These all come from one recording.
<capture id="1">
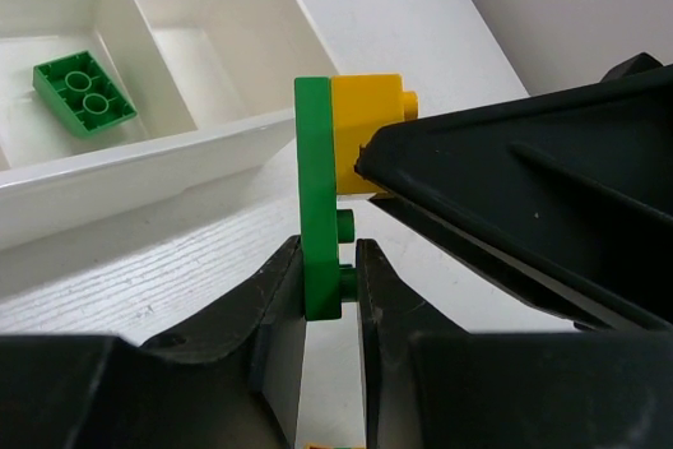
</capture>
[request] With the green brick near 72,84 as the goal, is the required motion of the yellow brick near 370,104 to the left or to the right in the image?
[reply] Left
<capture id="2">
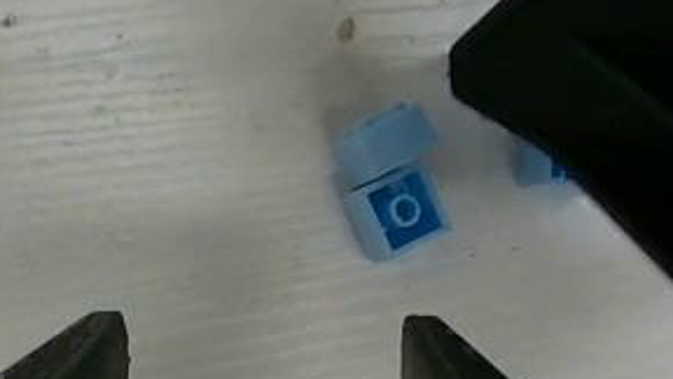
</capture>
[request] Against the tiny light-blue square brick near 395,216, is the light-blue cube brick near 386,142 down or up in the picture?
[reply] Up
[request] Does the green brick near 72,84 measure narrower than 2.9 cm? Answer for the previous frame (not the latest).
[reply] Nope
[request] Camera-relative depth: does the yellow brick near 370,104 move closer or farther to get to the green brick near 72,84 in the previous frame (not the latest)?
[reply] Farther
